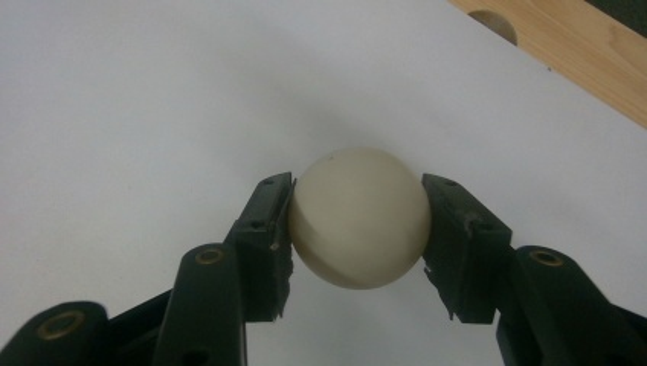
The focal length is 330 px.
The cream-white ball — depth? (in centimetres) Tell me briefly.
The cream-white ball is at a depth of 8.3 centimeters.
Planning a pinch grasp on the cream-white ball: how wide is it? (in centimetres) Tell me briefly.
A grasp on the cream-white ball requires a jaw opening of about 3.7 centimeters.
